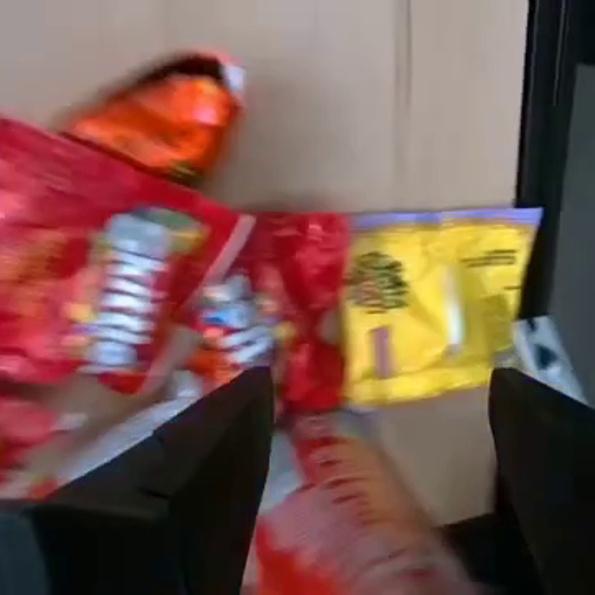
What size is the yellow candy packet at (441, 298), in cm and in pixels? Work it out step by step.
Actual span: about 7.4 cm
Edges: (440, 213), (444, 391)
Span in the image = sqrt((444 - 440)^2 + (391 - 213)^2) = 178 px
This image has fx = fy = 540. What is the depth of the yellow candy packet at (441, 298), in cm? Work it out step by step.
Distance = focal length * actual span / span in the image = 540 * 7.4 / 178 = 22.4 cm
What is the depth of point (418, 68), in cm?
18.2
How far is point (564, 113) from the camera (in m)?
0.20
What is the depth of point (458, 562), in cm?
14.7
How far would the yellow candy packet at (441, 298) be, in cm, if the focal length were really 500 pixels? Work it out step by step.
Distance = focal length * actual span / span in the image = 500 * 7.4 / 178 = 20.8 cm
